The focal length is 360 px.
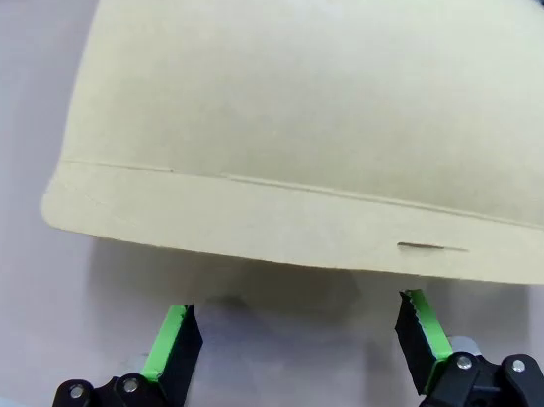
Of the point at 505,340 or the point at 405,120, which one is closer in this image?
the point at 405,120

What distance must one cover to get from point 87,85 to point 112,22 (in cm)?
2.5

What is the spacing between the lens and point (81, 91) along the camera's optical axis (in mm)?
105

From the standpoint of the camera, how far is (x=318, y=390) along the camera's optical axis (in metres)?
0.144

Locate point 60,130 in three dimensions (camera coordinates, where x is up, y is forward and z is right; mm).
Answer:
(39, 164, -112)

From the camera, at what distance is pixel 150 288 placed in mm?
147

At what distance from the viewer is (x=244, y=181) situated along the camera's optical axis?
107 millimetres

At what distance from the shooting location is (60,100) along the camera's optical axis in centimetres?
17.0

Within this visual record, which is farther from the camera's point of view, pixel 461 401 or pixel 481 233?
pixel 481 233

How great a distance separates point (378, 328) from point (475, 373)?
81 mm

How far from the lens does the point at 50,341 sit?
0.422ft

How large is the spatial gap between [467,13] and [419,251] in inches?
4.26

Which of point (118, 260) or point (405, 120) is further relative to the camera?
point (118, 260)

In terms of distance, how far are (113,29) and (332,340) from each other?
0.514ft

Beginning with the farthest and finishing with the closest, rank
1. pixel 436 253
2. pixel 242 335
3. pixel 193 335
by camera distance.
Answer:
pixel 242 335, pixel 193 335, pixel 436 253

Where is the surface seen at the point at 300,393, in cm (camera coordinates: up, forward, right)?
(-8.4, 14.2, 1.2)

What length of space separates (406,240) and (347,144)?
0.116 feet

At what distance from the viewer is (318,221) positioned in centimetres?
10.2

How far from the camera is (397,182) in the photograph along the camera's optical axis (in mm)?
111

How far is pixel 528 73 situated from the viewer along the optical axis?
0.123 m

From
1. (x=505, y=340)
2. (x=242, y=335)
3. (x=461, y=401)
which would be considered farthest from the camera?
(x=505, y=340)

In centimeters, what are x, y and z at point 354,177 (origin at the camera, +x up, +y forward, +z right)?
(0.8, 11.0, 2.6)

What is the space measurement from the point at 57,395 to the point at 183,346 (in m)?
0.047
